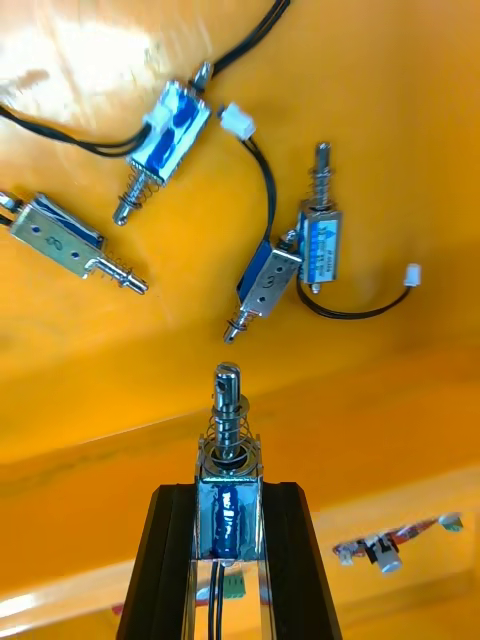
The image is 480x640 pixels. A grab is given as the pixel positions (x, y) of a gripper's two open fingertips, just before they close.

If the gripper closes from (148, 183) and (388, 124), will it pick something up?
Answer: No

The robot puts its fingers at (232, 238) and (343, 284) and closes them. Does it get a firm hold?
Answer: Yes

